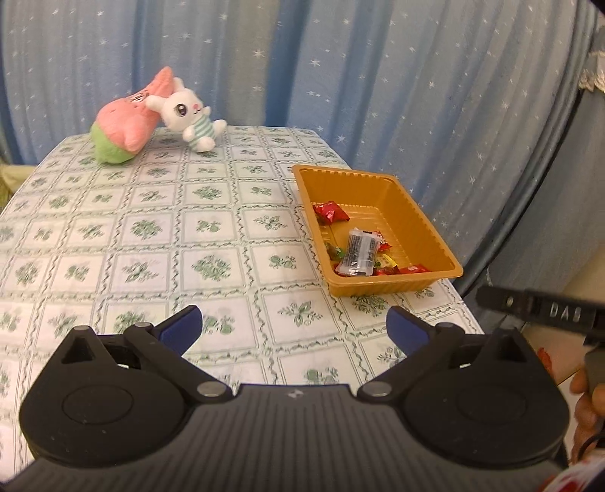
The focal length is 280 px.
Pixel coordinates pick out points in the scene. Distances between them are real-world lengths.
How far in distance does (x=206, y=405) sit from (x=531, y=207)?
132.1cm

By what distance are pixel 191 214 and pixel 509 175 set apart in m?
1.193

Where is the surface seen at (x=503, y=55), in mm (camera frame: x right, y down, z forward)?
(776, -684, 658)

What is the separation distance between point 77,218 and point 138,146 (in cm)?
18.2

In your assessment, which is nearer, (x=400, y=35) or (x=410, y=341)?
(x=410, y=341)

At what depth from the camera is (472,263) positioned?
1.205m

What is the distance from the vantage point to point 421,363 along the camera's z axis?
70 millimetres

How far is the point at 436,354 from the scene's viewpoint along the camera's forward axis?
0.073 m

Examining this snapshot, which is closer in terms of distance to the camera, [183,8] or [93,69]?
[183,8]

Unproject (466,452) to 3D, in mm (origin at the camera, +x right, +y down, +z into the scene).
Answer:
(32, 41, 34)

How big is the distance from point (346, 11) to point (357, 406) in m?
0.897

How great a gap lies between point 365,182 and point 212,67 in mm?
614

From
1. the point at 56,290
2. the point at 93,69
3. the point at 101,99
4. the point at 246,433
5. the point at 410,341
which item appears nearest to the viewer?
the point at 246,433

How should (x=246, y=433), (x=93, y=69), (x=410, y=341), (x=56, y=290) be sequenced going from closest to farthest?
(x=246, y=433)
(x=410, y=341)
(x=56, y=290)
(x=93, y=69)

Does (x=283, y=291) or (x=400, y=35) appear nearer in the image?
(x=283, y=291)

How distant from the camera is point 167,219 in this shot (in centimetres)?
41.9

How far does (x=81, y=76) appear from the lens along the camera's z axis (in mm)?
643

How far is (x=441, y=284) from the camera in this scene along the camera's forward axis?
1.363 feet

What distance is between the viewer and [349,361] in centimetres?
29.7

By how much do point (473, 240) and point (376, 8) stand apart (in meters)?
1.055

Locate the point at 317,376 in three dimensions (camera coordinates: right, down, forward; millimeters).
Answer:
(24, 147, 277)

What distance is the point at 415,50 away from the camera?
68.3cm

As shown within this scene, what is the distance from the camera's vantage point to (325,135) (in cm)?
90.1
